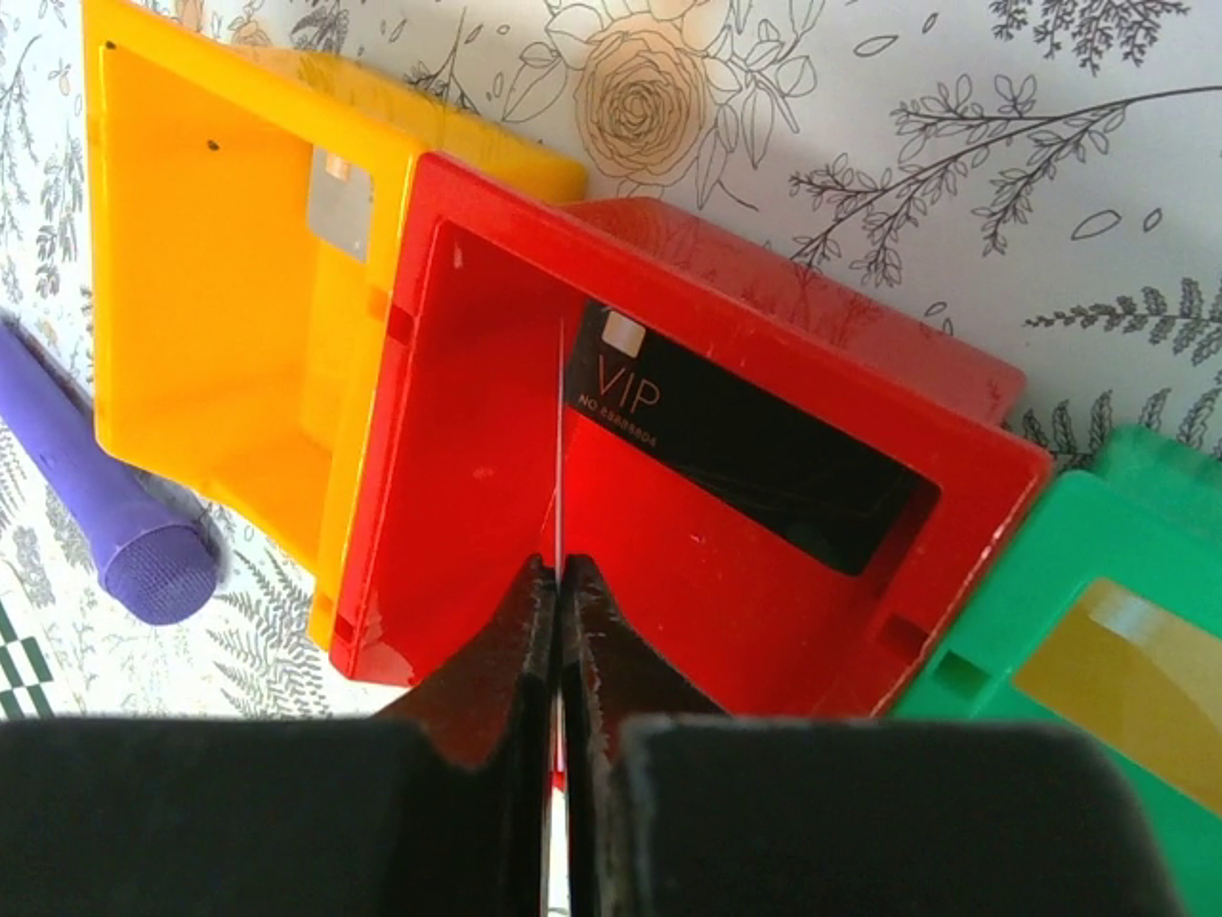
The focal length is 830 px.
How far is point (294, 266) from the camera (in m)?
0.290
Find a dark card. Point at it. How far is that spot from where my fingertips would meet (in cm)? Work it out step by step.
Where the fingertips would meet: pixel (560, 570), depth: about 14.9 cm
Dark card: pixel (785, 469), depth: about 19.2 cm
Forward = object depth - fingertip depth = 19.2 - 14.9 = 4.3 cm
Right of the fingertips: about 5.2 cm
Down from the fingertips: about -1.8 cm
Total distance = sqrt(forward^2 + right^2 + down^2) = sqrt(4.3^2 + 5.2^2 + (-1.8)^2) = 7.0 cm
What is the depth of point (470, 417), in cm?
20.1
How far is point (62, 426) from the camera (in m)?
0.419
